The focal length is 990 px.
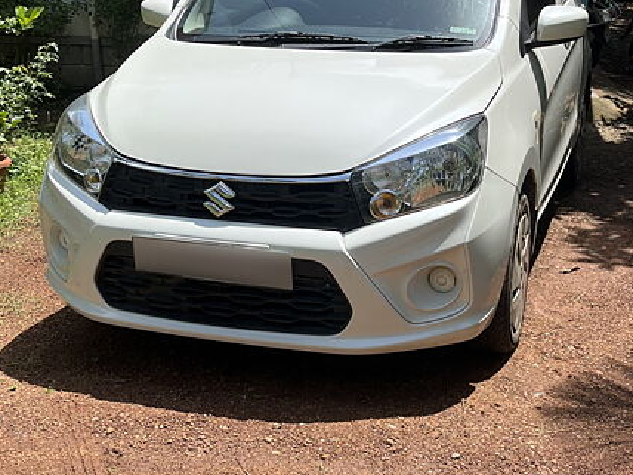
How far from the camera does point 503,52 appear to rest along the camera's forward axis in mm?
4346

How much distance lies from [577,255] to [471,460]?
248 cm

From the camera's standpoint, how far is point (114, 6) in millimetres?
8847

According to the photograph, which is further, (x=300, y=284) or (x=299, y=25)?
(x=299, y=25)

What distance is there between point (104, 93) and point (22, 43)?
523cm

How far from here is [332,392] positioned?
3.98 metres

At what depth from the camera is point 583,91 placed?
6704mm

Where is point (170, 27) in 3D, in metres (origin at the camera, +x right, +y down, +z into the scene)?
(-0.72, -1.04, 4.90)

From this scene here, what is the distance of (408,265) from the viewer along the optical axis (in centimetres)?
361

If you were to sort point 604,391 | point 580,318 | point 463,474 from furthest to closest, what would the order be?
point 580,318
point 604,391
point 463,474

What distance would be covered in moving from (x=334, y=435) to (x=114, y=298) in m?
1.05

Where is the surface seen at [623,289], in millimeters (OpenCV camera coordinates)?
(1612, 273, 5141)

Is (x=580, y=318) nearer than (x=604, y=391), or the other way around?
(x=604, y=391)

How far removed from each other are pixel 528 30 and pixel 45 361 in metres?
2.74

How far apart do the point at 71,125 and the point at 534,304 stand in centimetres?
237

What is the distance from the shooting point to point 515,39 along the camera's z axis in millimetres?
4541

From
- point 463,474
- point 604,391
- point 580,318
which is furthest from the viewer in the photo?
point 580,318

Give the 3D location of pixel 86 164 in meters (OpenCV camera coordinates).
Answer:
(-0.91, -0.29, 3.99)

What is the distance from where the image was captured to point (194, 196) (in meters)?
3.73

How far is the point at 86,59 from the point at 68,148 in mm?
5506

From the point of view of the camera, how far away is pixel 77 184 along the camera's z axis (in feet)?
13.2

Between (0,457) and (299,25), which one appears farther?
(299,25)

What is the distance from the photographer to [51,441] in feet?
11.9
